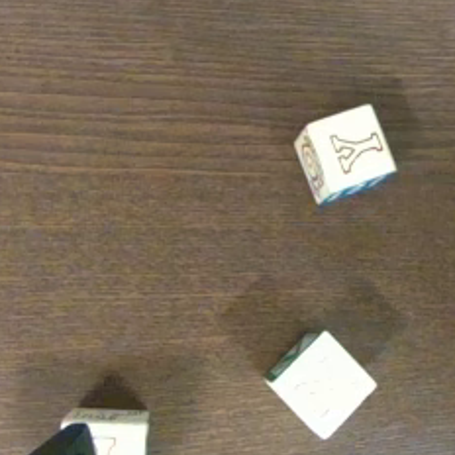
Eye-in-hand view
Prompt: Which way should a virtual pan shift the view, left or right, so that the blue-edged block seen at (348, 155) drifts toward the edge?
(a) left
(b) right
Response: (a)

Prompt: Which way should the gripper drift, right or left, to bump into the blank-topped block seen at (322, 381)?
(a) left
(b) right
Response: (b)

